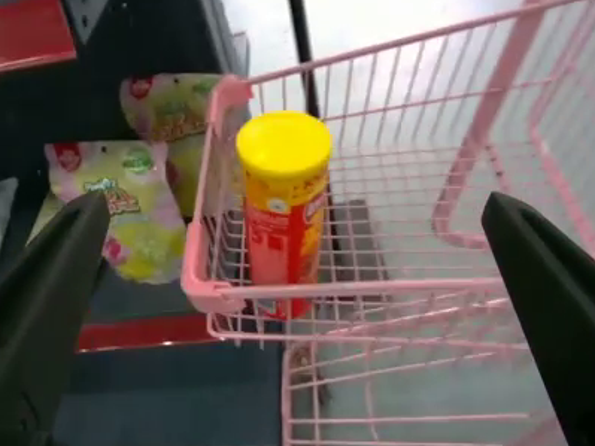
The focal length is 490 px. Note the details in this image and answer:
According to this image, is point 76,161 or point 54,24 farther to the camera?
point 76,161

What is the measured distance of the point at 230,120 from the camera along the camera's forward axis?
60.0 centimetres

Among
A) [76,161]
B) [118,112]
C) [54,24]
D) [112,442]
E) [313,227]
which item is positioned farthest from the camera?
[112,442]

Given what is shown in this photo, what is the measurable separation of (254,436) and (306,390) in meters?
0.14

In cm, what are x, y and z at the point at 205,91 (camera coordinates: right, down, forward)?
(-12.5, -17.5, 64.4)

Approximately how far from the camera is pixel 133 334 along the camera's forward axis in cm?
64.2

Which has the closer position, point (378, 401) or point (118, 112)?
point (118, 112)

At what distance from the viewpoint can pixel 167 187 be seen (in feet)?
1.83

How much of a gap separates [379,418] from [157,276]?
0.60 m

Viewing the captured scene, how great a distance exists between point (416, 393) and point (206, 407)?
446mm

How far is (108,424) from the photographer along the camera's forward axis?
0.95m

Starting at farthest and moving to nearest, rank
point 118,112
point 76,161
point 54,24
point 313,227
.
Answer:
1. point 118,112
2. point 76,161
3. point 313,227
4. point 54,24

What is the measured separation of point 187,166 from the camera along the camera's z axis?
2.253 ft

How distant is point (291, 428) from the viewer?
911mm

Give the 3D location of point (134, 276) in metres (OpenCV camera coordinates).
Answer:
(-0.225, 0.075, 0.657)

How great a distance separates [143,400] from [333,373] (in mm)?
398

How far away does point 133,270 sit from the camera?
25.44 inches

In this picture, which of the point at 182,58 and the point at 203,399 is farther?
the point at 203,399

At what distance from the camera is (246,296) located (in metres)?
0.37

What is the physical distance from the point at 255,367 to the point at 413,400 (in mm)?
345

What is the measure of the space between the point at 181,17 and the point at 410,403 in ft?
2.84

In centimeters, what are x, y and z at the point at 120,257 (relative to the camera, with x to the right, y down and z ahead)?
(-23.7, 4.6, 63.3)

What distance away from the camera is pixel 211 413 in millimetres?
937
